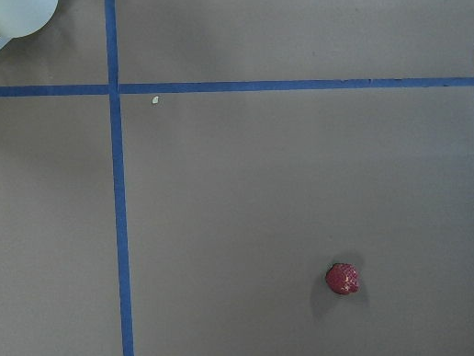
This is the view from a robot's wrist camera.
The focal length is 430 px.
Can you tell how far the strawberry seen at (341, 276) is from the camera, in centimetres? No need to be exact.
41 centimetres
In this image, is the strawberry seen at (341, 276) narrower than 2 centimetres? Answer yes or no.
no
